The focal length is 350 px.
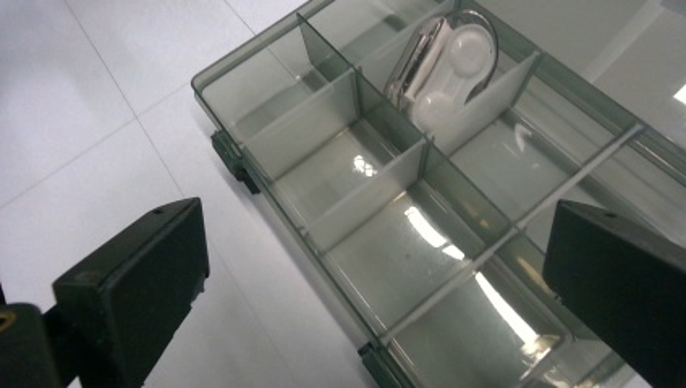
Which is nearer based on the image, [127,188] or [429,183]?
[429,183]

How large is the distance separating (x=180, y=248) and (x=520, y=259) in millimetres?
124

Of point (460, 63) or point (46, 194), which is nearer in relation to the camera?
point (460, 63)

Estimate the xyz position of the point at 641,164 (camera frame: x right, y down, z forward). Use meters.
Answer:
(0.142, -0.015, 0.165)

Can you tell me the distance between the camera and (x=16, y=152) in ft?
0.726

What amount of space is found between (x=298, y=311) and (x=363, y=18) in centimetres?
18.1

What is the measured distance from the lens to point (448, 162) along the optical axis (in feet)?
0.447

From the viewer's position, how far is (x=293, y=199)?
0.600ft

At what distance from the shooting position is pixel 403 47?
16.9 centimetres

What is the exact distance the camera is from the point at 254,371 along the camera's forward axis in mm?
158

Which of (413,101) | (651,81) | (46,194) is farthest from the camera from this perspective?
(46,194)

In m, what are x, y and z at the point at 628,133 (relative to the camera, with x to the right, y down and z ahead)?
(0.107, -0.023, 0.130)

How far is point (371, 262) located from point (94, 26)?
261mm

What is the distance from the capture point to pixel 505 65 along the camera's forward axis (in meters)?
0.192

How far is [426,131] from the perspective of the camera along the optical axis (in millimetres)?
165

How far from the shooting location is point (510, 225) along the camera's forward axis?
0.125m

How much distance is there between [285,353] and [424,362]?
6.2cm

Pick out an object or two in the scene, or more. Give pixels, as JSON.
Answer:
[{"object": "metal ring", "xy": [445, 68]}]
